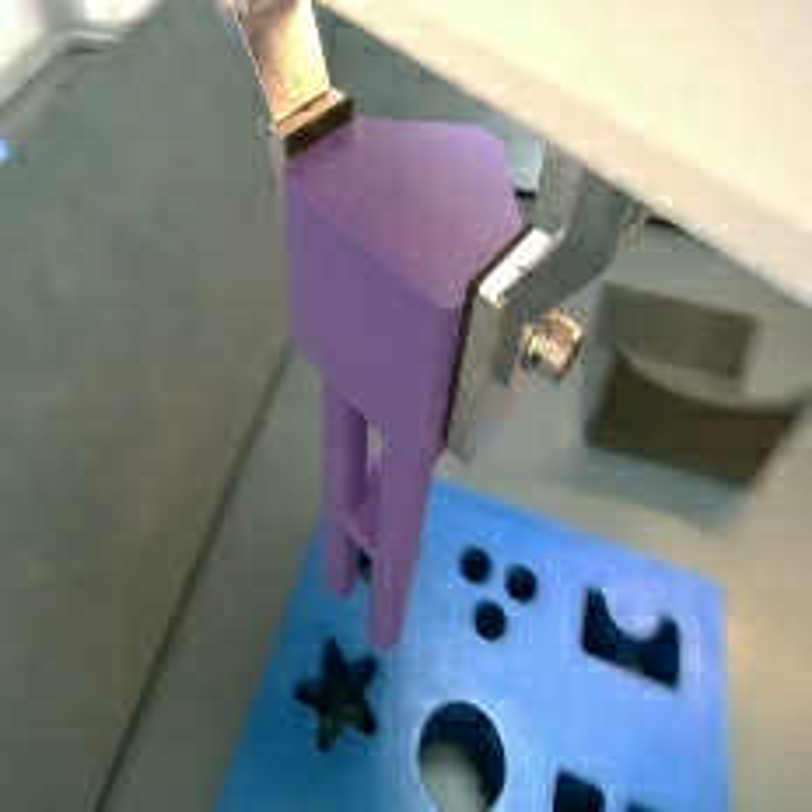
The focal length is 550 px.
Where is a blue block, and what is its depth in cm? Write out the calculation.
Location: (579, 680)
Endpoints: (260, 689), (722, 689)
Apparent size = 722 − 260 = 462 px
Real size ≈ 23.7 cm
Distance = focal length × real size ÷ apparent size = 550 × 23.7 ÷ 462 = 28.2 cm
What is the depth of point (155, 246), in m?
0.368
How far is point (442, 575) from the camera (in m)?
0.312
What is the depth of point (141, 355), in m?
0.355
